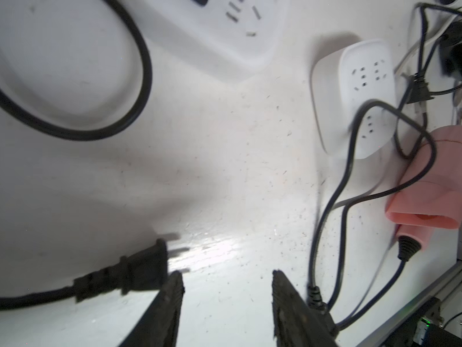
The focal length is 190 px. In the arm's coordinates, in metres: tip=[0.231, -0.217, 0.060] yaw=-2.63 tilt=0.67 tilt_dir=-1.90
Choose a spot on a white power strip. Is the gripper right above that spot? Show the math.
White power strip: at (353, 77)
Going straight down, the gripper lands at: (191, 244)
Offset right in the picture: about 0.134 m
Offset up in the picture: about 0.121 m
Picture right, in the arm's axes = (cos(yaw), sin(yaw)) = (cos(-2.63), sin(-2.63)) = (-0.872, -0.490)
Picture up, in the arm's axes = (-sin(yaw), cos(yaw)) = (0.490, -0.872)
Move = offset right * picture right + offset up * picture up = 0.134 * (-0.872, -0.490) + 0.121 * (0.490, -0.872) = (-0.058, -0.171) m
Target = tip + move = (0.231, -0.217) + (-0.058, -0.171) = (0.173, -0.388) m
Distance to move = sqrt((-0.058)^2 + (-0.171)^2) = 0.181 m
Lined up (within 0.02 m)? 0.181 >= 0.02, so no
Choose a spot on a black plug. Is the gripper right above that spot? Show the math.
Black plug: at (139, 272)
Going straight down, the gripper lands at: (191, 244)
Offset right in the picture: about -0.034 m
Offset up in the picture: about -0.004 m
Picture right, in the arm's axes = (cos(yaw), sin(yaw)) = (cos(-2.63), sin(-2.63)) = (-0.872, -0.490)
Picture up, in the arm's axes = (-sin(yaw), cos(yaw)) = (0.490, -0.872)
Move = offset right * picture right + offset up * picture up = -0.034 * (-0.872, -0.490) + (-0.004) * (0.490, -0.872) = (0.028, 0.020) m
Target = tip + move = (0.231, -0.217) + (0.028, 0.020) = (0.259, -0.197) m
Distance to move = sqrt(0.028^2 + 0.020^2) = 0.034 m
Lined up (within 0.02 m)? 0.034 >= 0.02, so no
